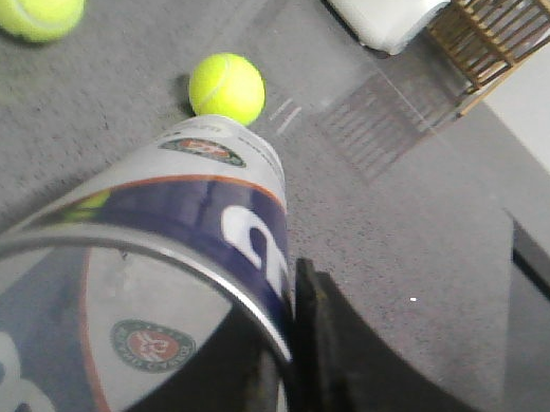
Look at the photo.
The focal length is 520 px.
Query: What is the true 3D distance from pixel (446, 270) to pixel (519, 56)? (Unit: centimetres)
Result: Close to 67.9 cm.
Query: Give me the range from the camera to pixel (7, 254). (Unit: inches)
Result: About 3.7 in.
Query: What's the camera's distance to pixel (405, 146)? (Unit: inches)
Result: About 30.2 in from the camera.
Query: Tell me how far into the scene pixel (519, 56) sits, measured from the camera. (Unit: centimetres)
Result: Close to 107.3 cm.
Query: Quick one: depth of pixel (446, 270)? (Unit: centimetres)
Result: Roughly 61.1 cm from the viewpoint.
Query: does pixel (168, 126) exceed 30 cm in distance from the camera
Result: yes
